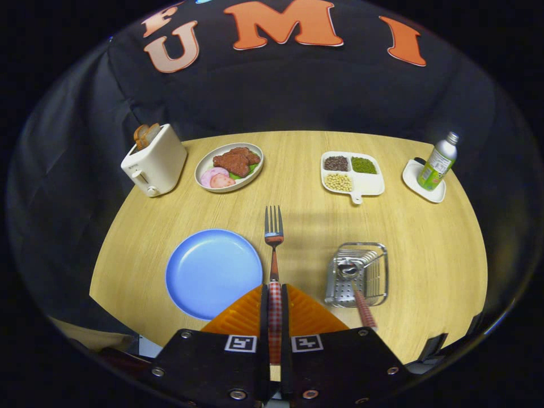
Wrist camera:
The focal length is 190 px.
Tell me how far into the scene the counter @ x=429, y=255 sits, measured from the camera. Roughly is fine. Write "none" for anything that's not in the picture.
26 cm

Estimate depth: the toaster. Roughly is fine. Write "none" for anything that's not in the picture.
40 cm

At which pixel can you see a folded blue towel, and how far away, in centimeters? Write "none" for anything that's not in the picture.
none

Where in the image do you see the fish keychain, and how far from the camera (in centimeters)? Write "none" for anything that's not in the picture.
none

